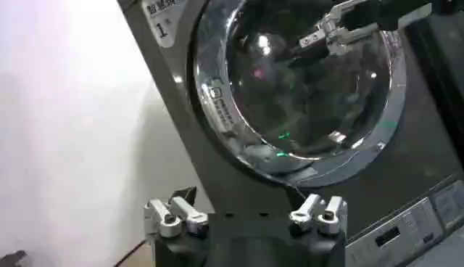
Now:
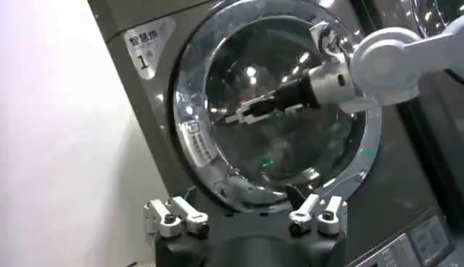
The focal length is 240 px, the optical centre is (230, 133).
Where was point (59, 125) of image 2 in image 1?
[79, 103]
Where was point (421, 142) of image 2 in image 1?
[448, 107]
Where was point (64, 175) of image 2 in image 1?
[87, 152]
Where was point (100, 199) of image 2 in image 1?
[122, 174]
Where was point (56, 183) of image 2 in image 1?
[80, 159]
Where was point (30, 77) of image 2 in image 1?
[49, 57]
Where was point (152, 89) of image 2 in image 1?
[172, 58]
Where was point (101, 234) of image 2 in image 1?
[124, 207]
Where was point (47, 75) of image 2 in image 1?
[64, 54]
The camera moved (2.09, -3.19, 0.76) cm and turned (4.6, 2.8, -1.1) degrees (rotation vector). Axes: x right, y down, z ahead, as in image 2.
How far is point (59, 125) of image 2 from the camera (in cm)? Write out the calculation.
Match in image 1: (79, 103)
Lens distortion: small
With the camera's turn undone = (79, 103) rotated by (-4.6, -2.8, 1.1) degrees = (64, 119)
Disparity in y = 119 - 125 = -6 px, too small to triangulate
Estimated depth ≈ 123.7 cm
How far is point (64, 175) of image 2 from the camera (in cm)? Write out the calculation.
Match in image 1: (87, 152)
Lens distortion: small
With the camera's turn undone = (87, 152) rotated by (-4.6, -2.8, 1.1) degrees = (69, 169)
Disparity in y = 169 - 175 = -6 px, too small to triangulate
Estimated depth ≈ 122.1 cm
